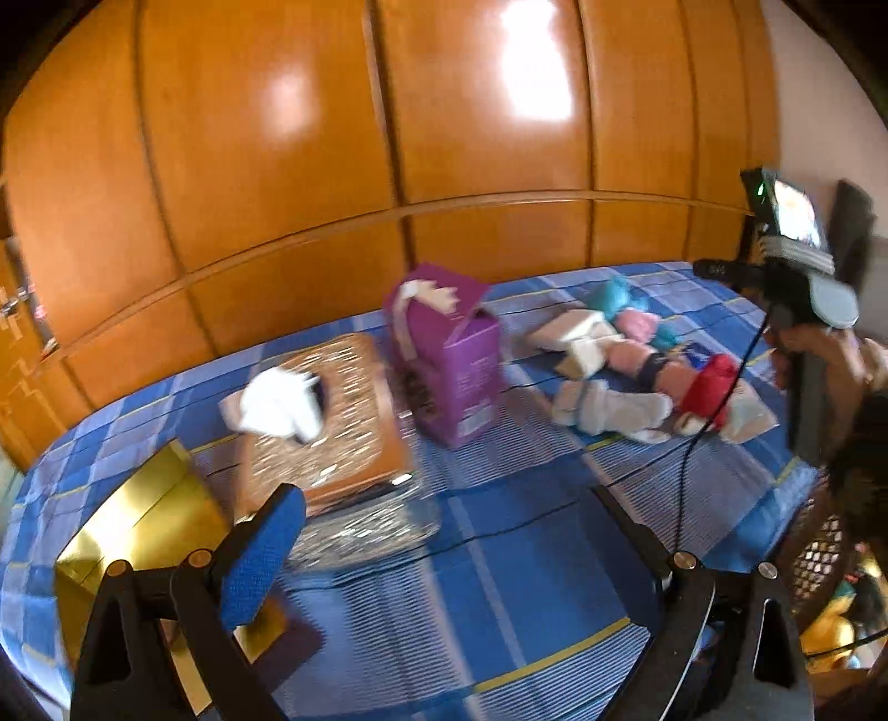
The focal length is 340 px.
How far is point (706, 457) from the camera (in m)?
0.264
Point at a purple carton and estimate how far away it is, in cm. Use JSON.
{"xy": [445, 339], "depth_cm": 24.7}
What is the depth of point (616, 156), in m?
0.512
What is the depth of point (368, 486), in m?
0.181
